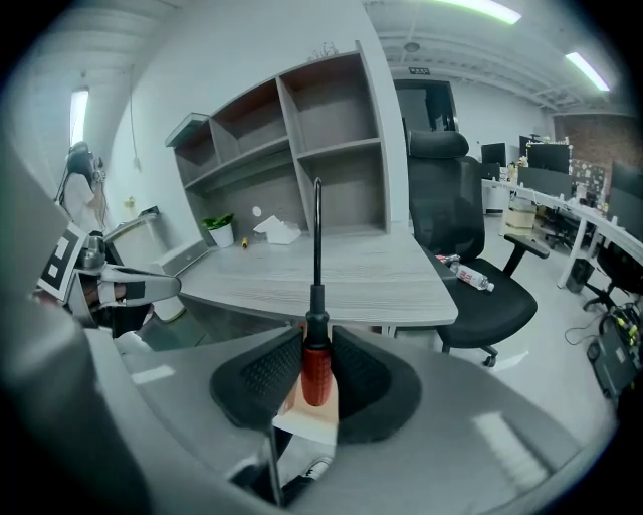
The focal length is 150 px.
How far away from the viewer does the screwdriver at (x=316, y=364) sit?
97 mm
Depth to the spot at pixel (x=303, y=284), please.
319 mm
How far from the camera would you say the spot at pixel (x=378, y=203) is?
542 mm
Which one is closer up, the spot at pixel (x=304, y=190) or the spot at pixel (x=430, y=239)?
the spot at pixel (x=304, y=190)
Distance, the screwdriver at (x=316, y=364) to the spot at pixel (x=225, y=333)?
971 mm
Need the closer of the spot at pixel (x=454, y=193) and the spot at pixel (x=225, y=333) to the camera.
the spot at pixel (x=454, y=193)
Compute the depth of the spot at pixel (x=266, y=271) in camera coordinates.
399 mm
